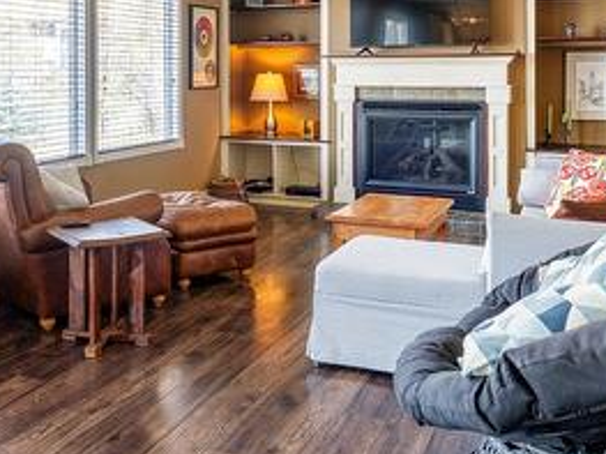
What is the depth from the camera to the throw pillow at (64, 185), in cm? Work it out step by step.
Edges: (40, 168), (89, 205)
True size across the line of sight: about 30.7 cm
Apparent size = sqrt((89 - 40)^2 + (205 - 168)^2) = 61 px
Focal length: about 800 px
Distance = focal length * true size / apparent size = 800 * 30.7 / 61 = 402.6 cm
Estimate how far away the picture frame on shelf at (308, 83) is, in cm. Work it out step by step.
Edges: (306, 64), (306, 99)
True size across the line of sight: about 32.9 cm
Apparent size = 99 - 64 = 35 px
Distance = focal length * true size / apparent size = 800 * 32.9 / 35 = 752.0 cm
